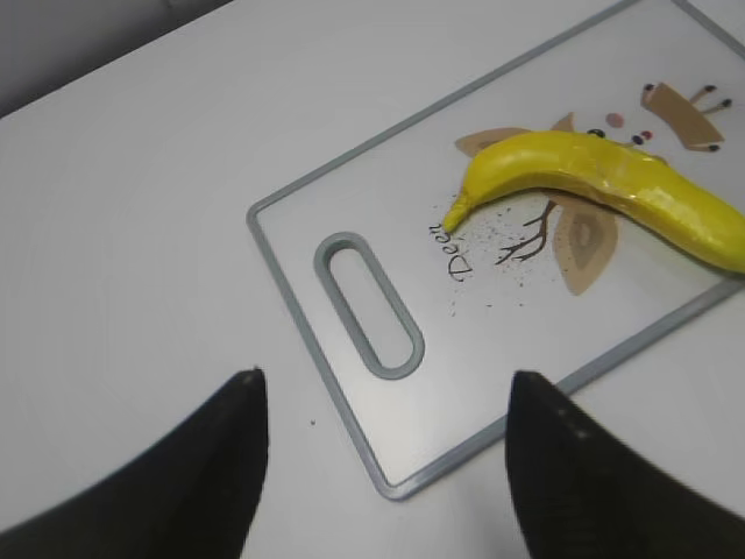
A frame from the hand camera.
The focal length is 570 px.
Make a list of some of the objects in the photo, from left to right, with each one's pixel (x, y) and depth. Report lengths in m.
1. white cutting board: [481, 322], 0.355 m
2. yellow banana: [637, 184], 0.344 m

